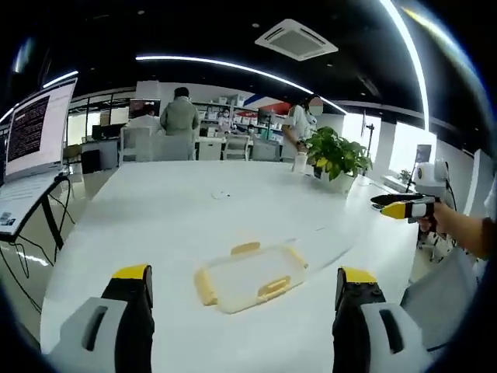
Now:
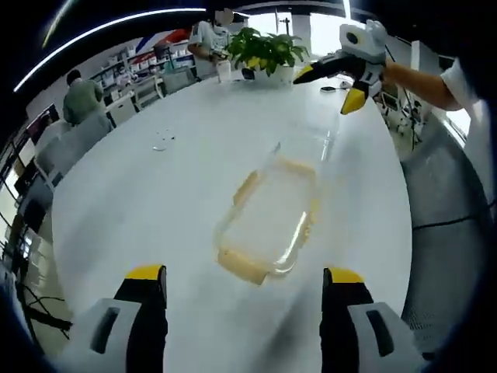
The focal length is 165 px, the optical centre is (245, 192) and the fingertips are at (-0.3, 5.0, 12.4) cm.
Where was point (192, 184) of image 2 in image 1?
[217, 230]
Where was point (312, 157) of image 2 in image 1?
[314, 258]
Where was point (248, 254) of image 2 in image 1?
[213, 286]
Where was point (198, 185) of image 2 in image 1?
[220, 233]
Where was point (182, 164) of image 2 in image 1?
[221, 215]
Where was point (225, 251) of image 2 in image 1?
[202, 274]
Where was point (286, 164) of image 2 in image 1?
[289, 252]
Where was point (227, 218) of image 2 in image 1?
[219, 260]
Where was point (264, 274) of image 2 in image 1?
[212, 300]
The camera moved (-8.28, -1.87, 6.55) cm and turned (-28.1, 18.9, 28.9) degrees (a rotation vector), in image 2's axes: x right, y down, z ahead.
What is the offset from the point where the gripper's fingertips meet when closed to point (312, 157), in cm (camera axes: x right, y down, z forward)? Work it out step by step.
Same point in image 1: (314, 258)
Lens distortion: too large to triangulate
Depth ≈ 30.0 cm
Right of the camera ≈ 13.2 cm
Down from the camera ≈ -6.9 cm
Offset = (right, down, depth) − fingertips = (13.2, -6.9, 30.0) − (-0.3, 5.0, 12.4) = (13.5, -11.9, 17.6) cm
If I closed now, would that point be between the fingertips? no
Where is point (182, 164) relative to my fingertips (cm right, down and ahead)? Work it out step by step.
Same point in image 1: (221, 215)
Lens distortion: too large to triangulate
Depth ≈ 32.5 cm
Right of the camera ≈ -13.1 cm
Down from the camera ≈ -5.9 cm
Offset = (right, down, depth) − fingertips = (-13.1, -5.9, 32.5) − (-0.3, 5.0, 12.4) = (-12.8, -10.9, 20.1) cm
If I closed now, would that point be between the fingertips? no
